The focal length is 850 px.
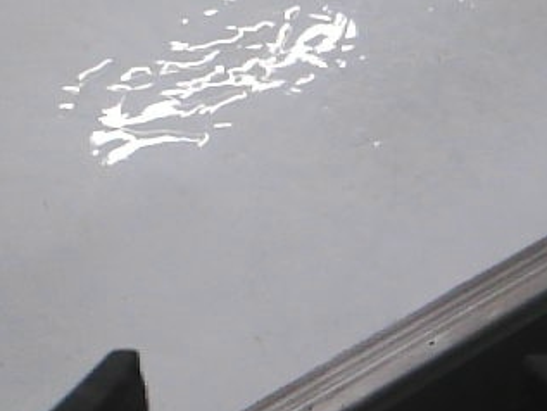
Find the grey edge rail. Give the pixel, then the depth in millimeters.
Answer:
(466, 309), 308 millimeters

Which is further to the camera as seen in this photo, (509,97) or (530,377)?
(509,97)

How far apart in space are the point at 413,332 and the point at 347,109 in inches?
3.29

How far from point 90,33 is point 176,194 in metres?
0.057

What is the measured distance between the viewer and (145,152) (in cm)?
27.3

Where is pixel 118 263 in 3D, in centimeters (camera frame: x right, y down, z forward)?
(-4.9, 1.8, 27.4)

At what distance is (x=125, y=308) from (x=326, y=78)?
10.0cm

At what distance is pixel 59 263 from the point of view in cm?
26.8

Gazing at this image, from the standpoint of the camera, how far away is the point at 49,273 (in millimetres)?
268

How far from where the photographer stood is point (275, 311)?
29.1 centimetres

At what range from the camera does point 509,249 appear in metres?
0.312

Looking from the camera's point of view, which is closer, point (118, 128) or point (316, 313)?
point (118, 128)

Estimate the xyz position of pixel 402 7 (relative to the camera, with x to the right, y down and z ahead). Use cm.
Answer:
(4.5, -6.9, 29.0)

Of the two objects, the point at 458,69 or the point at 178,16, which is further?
the point at 458,69

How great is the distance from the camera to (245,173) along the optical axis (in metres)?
0.283

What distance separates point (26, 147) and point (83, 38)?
3.7cm

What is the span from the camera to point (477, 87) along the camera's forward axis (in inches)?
11.87

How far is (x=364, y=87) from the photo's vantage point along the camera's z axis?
0.291 m
